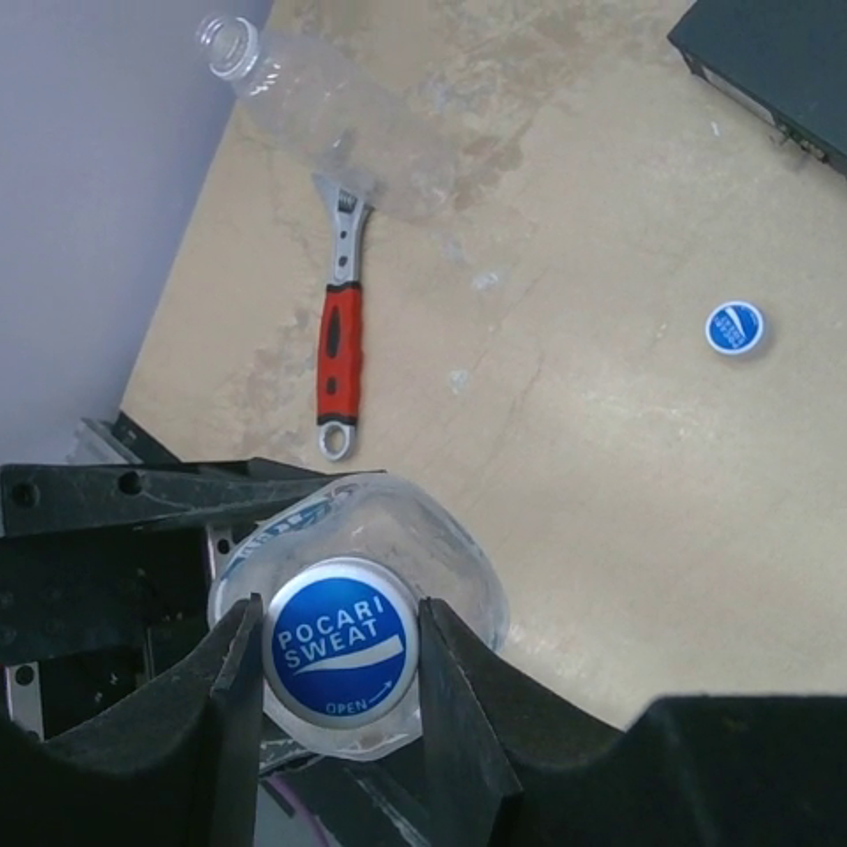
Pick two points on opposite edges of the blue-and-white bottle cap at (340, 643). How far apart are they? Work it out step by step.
Real size ≈ 2.9 cm
Edges: (340, 558), (340, 727)
Apparent size = 727 - 558 = 169 px
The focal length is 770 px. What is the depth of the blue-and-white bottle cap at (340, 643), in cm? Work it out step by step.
Distance = focal length * real size / apparent size = 770 * 2.9 / 169 = 13.2 cm
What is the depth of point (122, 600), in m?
0.255
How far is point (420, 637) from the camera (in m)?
0.130
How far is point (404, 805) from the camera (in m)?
0.517
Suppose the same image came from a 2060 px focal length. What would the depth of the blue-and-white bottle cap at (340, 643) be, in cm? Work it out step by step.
Distance = focal length * real size / apparent size = 2060 * 2.9 / 169 = 35.3 cm
